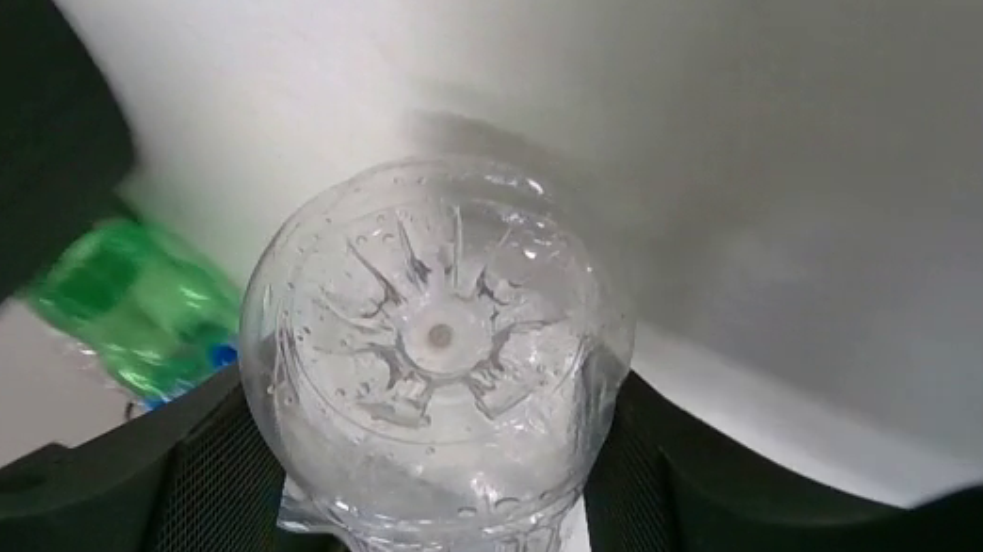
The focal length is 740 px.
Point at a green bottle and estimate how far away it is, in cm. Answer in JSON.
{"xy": [127, 289], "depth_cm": 32.1}
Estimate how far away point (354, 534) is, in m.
0.114
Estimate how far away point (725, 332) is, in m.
0.136
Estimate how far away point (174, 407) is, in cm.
10.3
